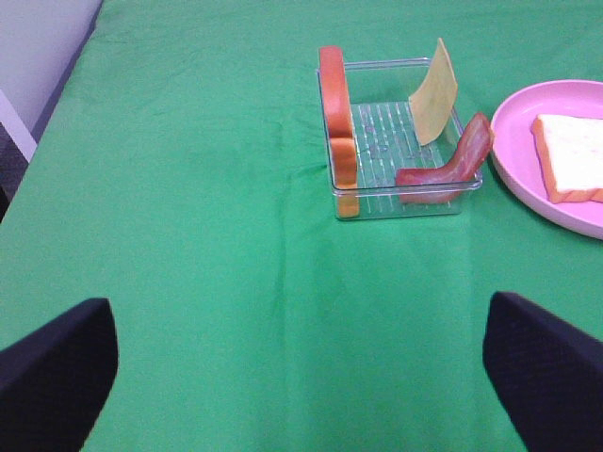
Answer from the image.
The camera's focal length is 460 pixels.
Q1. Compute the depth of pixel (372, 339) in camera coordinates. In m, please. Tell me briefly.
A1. The camera is 0.369m from pixel (372, 339).

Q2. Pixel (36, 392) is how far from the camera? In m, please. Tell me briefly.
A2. It's 0.087m away.

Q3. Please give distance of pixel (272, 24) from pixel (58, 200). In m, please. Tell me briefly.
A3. The distance is about 0.384m.

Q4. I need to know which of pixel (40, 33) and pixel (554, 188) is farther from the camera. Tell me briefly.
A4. That's pixel (40, 33).

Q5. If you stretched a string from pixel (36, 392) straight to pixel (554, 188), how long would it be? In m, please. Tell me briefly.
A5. The distance is about 0.456m.

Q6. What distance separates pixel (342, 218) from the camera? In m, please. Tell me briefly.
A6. Depth: 0.446m.

